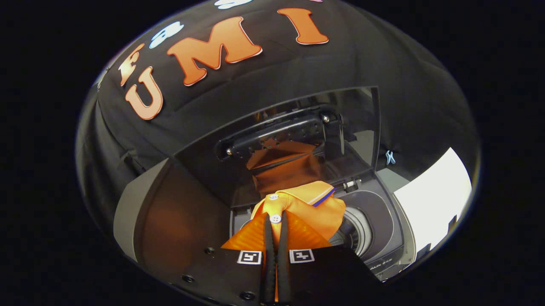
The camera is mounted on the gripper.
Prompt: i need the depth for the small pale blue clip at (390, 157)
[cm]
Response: About 89.6 centimeters from the camera.

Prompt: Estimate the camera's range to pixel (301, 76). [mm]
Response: I'd say 517 millimeters.

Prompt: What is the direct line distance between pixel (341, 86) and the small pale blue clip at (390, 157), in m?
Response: About 0.869 meters.

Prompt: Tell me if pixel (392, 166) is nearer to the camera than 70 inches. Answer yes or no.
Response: yes

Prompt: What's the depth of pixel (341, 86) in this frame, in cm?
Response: That's 55.3 centimeters.

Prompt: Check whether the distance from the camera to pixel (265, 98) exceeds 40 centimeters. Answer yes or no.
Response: yes

